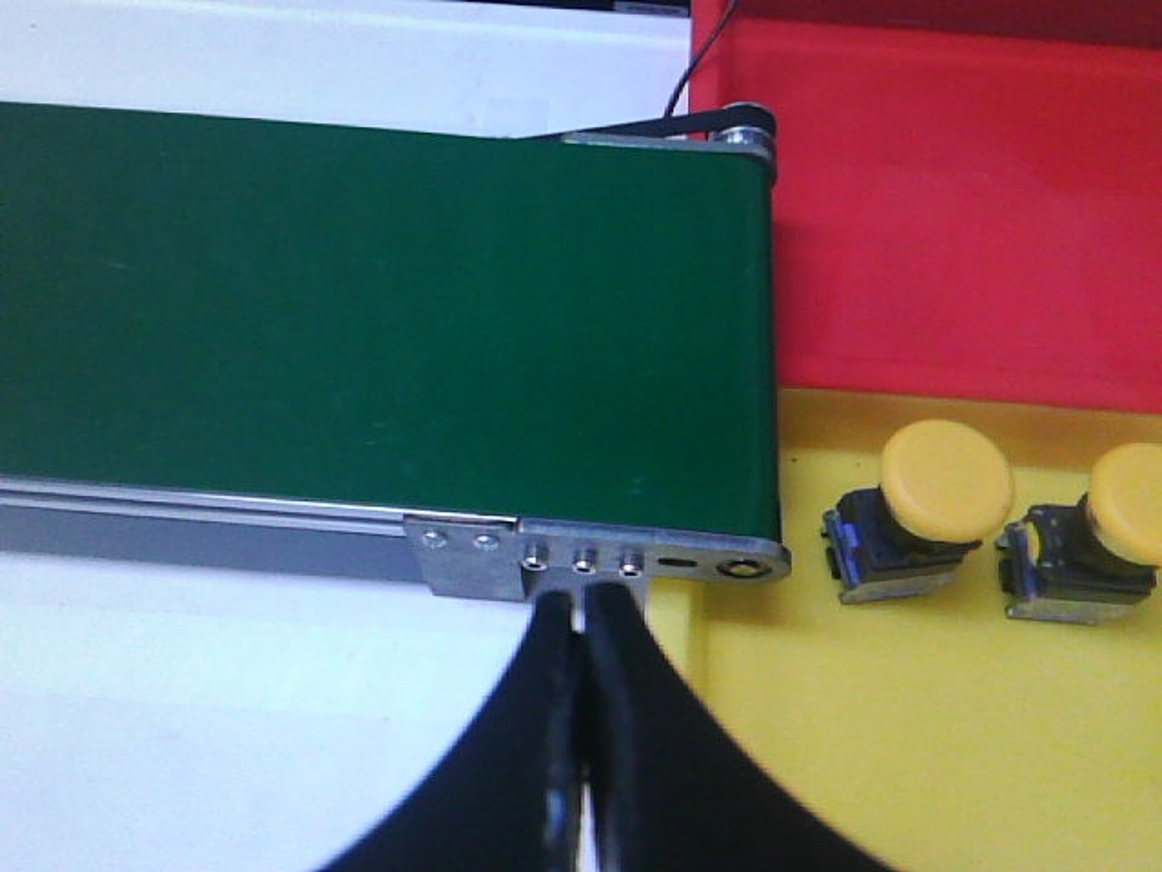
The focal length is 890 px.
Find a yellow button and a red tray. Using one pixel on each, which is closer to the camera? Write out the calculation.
Yellow button: pixel (946, 480), depth ≈ 25.9 cm
Red tray: pixel (970, 189), depth ≈ 41.2 cm
Comparison: 25.9 < 41.2
Closer to the camera: yellow button
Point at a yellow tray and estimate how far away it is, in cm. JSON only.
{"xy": [963, 736], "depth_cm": 29.8}
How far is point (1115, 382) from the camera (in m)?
0.330
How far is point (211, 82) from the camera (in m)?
0.445
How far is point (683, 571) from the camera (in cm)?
27.1
